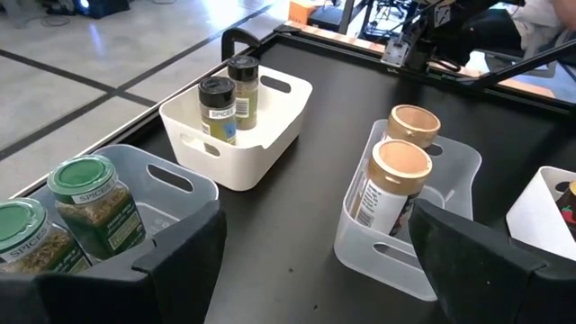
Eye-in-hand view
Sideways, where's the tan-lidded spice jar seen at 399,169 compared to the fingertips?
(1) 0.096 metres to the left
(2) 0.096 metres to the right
2
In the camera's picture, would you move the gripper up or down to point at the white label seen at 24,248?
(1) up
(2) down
2
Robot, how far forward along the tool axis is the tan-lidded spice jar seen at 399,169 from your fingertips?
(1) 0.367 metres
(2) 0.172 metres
2
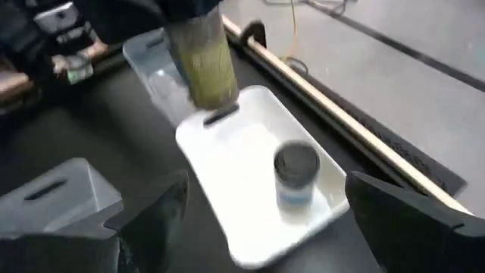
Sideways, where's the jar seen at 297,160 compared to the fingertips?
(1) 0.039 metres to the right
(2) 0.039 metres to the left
1
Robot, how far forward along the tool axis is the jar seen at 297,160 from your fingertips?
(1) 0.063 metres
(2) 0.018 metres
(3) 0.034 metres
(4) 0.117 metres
4
